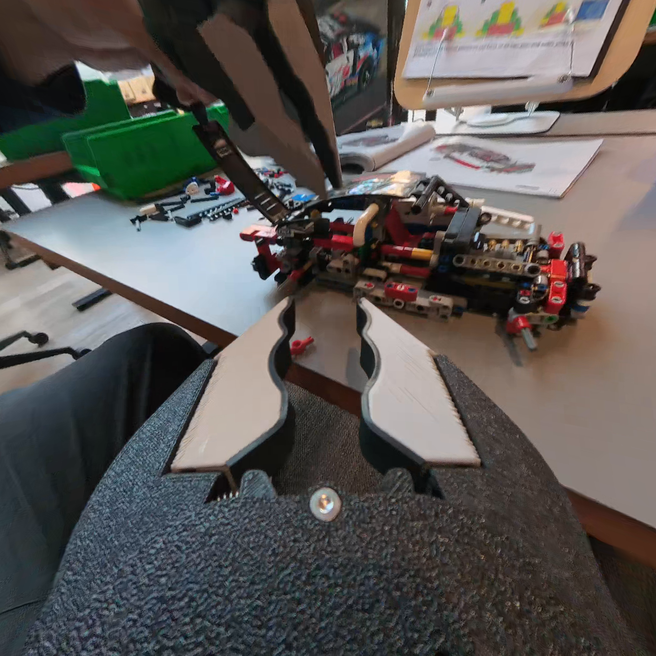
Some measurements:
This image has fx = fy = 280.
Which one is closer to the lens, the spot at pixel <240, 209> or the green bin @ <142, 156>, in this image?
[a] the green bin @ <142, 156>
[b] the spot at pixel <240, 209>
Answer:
b
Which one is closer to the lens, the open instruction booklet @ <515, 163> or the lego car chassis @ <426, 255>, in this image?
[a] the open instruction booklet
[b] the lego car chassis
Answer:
b
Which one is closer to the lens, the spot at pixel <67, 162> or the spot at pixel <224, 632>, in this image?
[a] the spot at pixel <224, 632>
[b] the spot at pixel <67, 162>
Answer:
a
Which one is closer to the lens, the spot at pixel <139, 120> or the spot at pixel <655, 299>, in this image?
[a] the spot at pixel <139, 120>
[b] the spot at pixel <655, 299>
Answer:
b
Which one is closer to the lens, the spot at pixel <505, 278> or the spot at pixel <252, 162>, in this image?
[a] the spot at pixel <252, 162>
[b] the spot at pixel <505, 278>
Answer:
b
